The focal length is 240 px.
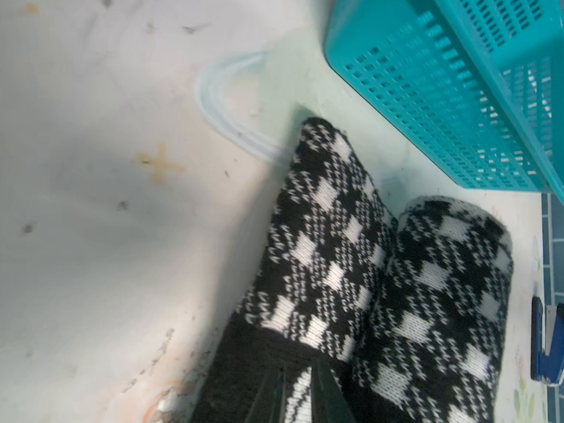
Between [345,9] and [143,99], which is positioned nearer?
[143,99]

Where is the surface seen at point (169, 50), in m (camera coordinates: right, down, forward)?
(-0.066, -0.089, 0.157)

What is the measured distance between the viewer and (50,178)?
0.406 feet

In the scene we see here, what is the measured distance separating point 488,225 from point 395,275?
0.248 ft

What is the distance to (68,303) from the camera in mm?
121

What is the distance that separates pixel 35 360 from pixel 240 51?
0.20 meters

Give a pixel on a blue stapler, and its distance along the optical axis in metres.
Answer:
(549,345), 0.443 metres

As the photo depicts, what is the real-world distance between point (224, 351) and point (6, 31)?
6.84 inches

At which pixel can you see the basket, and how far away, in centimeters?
[448, 86], 18.5 centimeters

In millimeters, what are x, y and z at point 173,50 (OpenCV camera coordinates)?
(-64, -90, 158)

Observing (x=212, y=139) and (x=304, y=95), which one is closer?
(x=212, y=139)

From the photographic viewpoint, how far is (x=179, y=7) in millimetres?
163

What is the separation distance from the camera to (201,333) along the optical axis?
0.483 feet

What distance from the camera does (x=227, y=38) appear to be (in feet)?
0.58

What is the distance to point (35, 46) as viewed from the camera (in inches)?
5.03

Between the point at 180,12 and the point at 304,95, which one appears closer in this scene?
the point at 180,12

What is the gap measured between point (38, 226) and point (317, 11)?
0.799ft

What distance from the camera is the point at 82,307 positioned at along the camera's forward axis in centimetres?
12.3

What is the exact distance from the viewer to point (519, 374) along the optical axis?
0.41 meters
